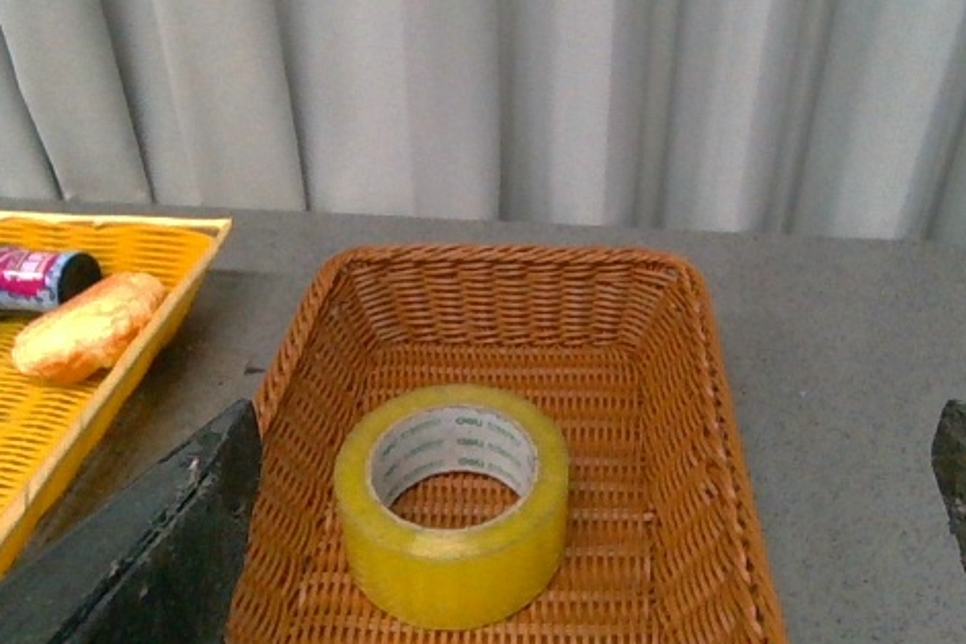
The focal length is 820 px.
**I need the approach-axis distance from the fingertips to the basket located at (698, 415).**
0.241 m

**Gripper needs to go left or right to reach the tape located at (454, 505)?**
Left

**Do we move right or left to line up with the basket located at (698, 415)?**
Right

